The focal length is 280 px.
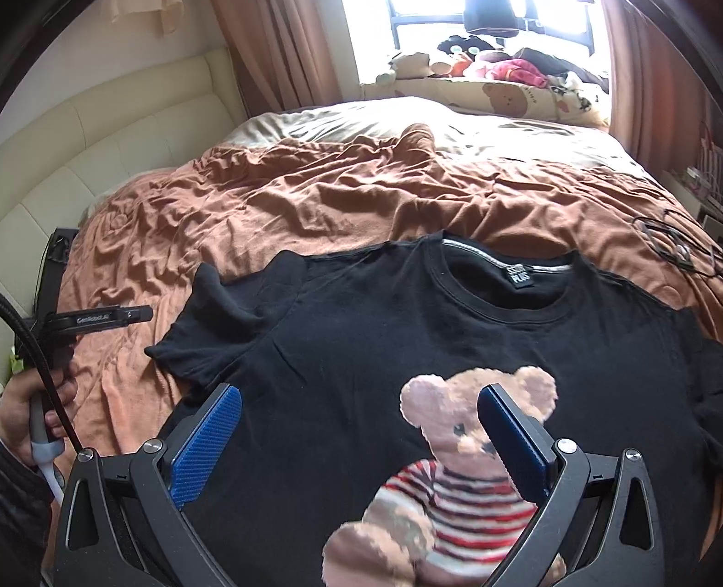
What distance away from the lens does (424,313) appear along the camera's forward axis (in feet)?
0.936

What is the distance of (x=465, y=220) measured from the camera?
14.02 inches

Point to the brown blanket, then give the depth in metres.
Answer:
[289,202], 0.475 metres

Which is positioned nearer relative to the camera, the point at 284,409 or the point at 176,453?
the point at 176,453

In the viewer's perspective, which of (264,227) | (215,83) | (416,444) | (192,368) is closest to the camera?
(416,444)

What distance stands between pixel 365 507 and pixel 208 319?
0.284 metres

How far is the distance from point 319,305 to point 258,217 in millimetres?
273

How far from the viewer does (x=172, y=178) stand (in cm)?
62.6

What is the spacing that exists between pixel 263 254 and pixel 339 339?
0.214 meters

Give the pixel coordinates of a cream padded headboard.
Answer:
(110, 147)

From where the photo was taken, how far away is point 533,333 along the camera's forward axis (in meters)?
0.245

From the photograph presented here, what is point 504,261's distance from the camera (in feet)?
1.015

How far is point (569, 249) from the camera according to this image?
29.8 centimetres

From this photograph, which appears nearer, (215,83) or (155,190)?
(155,190)

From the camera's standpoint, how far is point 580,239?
0.296 metres

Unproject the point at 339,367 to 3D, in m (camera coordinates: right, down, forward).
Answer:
(-0.020, 0.067, 0.257)

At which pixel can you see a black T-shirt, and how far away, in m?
[362,344], 0.272 m

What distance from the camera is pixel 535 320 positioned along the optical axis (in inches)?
10.04

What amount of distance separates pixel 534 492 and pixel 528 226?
353 mm

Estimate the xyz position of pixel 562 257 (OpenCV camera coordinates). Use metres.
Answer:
(0.246, -0.047, 0.293)
